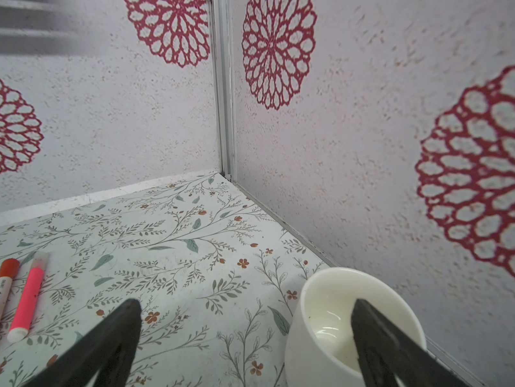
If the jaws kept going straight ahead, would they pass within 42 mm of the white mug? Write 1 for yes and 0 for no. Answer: 0
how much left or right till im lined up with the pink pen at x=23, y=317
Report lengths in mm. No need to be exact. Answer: left by 243 mm
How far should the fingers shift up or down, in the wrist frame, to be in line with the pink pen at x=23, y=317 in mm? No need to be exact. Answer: down by 137 mm
